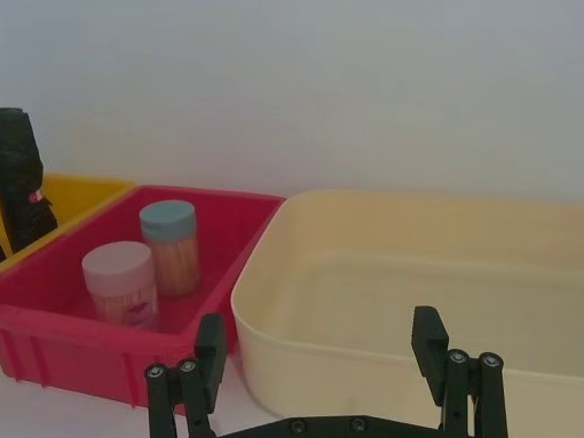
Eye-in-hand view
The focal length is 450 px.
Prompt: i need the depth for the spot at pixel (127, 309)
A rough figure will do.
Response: 13 in.

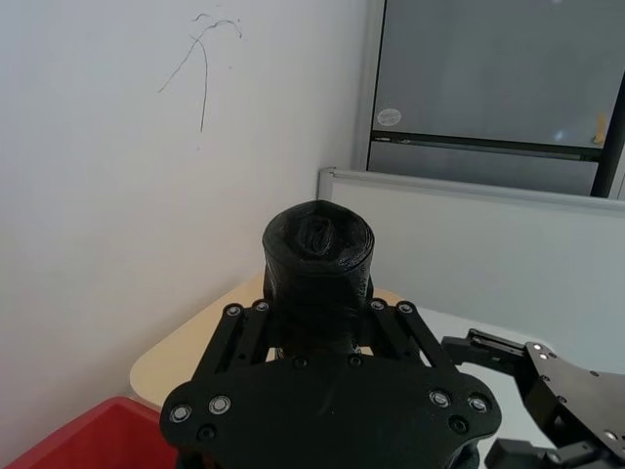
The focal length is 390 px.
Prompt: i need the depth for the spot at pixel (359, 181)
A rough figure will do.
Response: 38 in.

